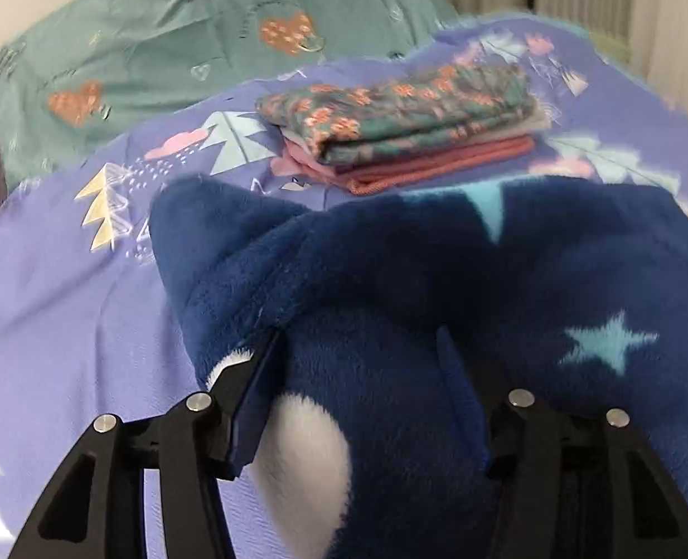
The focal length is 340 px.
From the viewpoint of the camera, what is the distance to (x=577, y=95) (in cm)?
47.2

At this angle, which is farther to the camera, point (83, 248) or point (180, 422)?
point (83, 248)

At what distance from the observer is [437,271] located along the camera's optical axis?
111 mm

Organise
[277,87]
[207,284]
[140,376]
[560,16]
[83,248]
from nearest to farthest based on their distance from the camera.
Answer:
[207,284] < [140,376] < [83,248] < [277,87] < [560,16]

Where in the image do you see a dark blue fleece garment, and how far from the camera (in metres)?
(478,288), 0.108 metres

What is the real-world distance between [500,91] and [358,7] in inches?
32.12

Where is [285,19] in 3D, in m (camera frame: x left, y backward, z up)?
(0.167, -0.714, 0.686)

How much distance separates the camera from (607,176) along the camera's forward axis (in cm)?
22.4

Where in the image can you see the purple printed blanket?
(48, 288)

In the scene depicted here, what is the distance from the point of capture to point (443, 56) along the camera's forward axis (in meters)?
0.61

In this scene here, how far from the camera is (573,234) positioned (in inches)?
4.02

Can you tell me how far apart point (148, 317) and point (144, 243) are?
0.632 ft

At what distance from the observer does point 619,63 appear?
1.727 feet

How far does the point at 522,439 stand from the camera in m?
0.06

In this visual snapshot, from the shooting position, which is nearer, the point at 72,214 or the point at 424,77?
the point at 424,77

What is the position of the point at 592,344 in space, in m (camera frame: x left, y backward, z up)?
(-0.075, -0.083, -0.021)

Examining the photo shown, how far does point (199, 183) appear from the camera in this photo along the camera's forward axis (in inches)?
5.54

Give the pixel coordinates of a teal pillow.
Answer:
[210, 27]

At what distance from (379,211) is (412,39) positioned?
968 millimetres

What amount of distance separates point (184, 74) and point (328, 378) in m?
0.86
